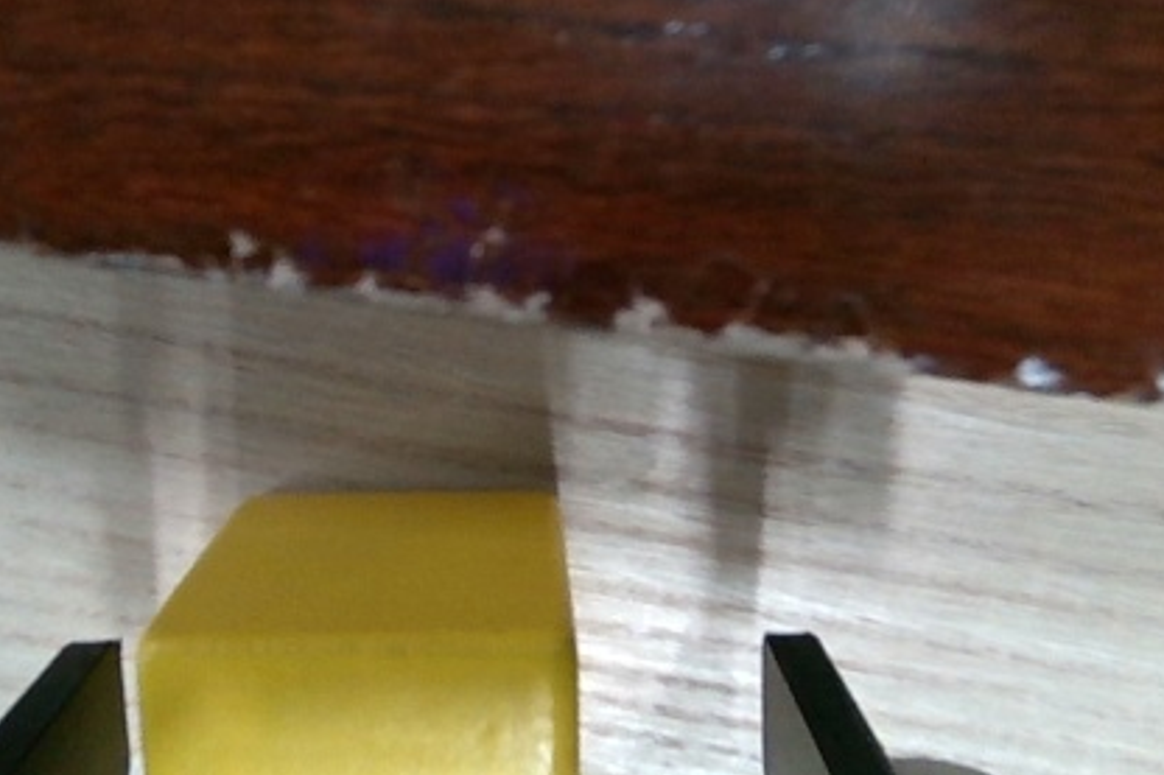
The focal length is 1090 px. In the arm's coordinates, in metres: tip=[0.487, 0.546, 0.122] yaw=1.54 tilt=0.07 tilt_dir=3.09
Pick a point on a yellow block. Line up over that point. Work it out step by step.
Yellow block: pixel (356, 670)
Where the gripper would land: (444, 655)
Offset right in the picture ≈ -0.007 m
Offset up in the picture ≈ 0.017 m
Picture right, in the arm's axes = (cos(yaw), sin(yaw)) = (cos(1.54), sin(1.54)) = (0.031, 1.000)
Picture up, in the arm's axes = (-sin(yaw), cos(yaw)) = (-1.000, 0.031)
Move = offset right × picture right + offset up × picture up = -0.007 × (0.031, 1.000) + 0.017 × (-1.000, 0.031) = (-0.017, -0.006) m
New position = tip + move = (0.487, 0.546) + (-0.017, -0.006) = (0.470, 0.540) m
Distance to move = √((-0.017)² + (-0.006)²) = 0.018 m
Already lined up (within 0.02 m)? 0.018 < 0.02, so yes
